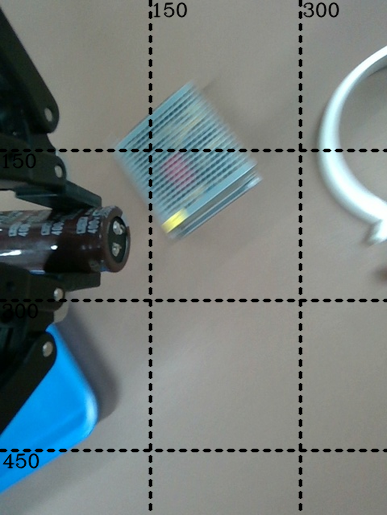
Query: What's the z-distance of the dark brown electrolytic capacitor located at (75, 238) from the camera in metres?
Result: Close to 0.131 metres.
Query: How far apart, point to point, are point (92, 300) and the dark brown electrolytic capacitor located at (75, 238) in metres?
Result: Approximately 0.262 metres.
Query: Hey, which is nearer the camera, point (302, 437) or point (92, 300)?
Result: Looks like point (302, 437).
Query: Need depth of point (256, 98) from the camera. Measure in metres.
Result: Depth: 0.324 metres.
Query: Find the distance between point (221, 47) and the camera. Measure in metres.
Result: I'd say 0.334 metres.
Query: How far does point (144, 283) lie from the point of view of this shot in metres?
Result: 0.358 metres or so.
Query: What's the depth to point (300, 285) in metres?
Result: 0.313 metres.
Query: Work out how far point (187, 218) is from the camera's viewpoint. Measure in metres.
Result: It's about 0.308 metres away.
